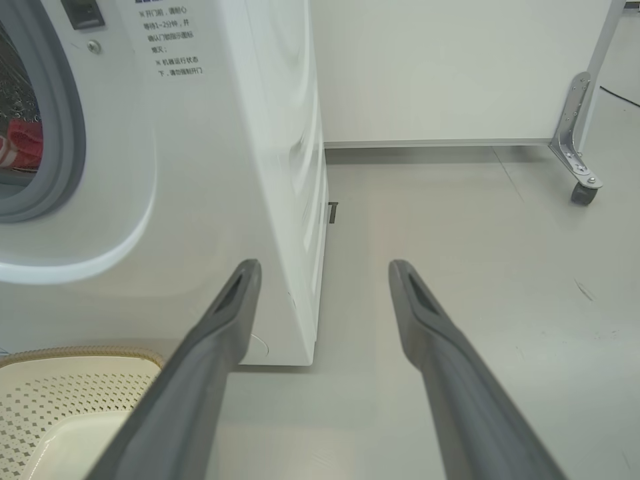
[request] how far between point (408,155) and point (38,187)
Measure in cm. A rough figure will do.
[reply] Approximately 82 cm.
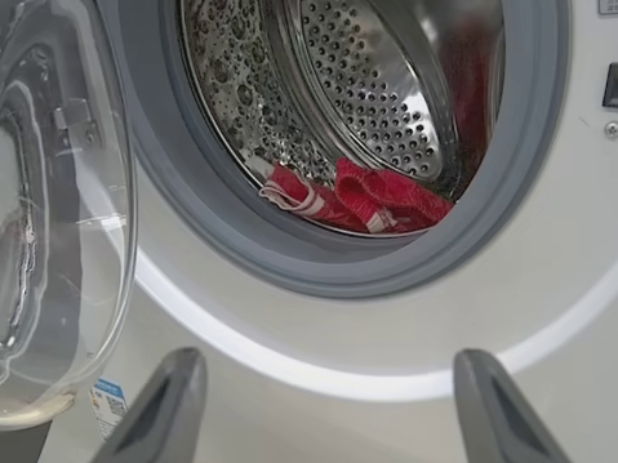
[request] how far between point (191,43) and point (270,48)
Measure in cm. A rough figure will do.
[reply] Approximately 24 cm.
